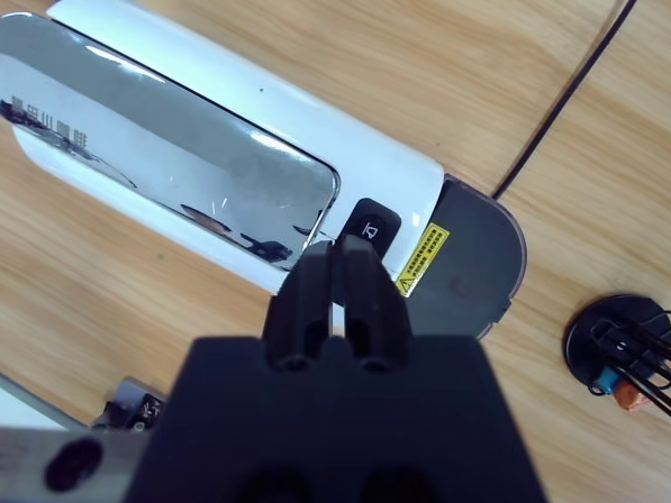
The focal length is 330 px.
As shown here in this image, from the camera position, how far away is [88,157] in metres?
0.148

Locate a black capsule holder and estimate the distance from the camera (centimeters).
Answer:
[624,350], 33.7 centimeters

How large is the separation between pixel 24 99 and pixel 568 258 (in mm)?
430

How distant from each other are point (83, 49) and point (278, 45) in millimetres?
235

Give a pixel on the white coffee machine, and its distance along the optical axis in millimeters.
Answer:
(196, 143), 139 millimeters

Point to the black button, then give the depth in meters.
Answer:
[370, 225], 0.136 meters

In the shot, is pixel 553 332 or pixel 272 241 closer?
pixel 272 241

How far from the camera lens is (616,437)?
1.214 feet

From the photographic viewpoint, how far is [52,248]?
15.92 inches

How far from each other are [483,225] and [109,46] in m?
0.194

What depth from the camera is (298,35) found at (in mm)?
332

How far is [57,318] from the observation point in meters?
0.422

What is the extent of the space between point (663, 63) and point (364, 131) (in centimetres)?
34.9

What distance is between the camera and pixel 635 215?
12.80 inches

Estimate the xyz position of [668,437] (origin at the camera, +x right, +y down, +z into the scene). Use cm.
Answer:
(38.9, 21.7, 36.3)

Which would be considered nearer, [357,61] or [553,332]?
[357,61]

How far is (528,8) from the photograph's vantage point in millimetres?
304

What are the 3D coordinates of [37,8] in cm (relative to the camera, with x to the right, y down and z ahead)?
(-32.4, -26.5, 35.3)

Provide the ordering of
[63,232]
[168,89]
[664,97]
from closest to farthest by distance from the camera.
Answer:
1. [168,89]
2. [664,97]
3. [63,232]

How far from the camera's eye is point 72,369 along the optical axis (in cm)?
43.4
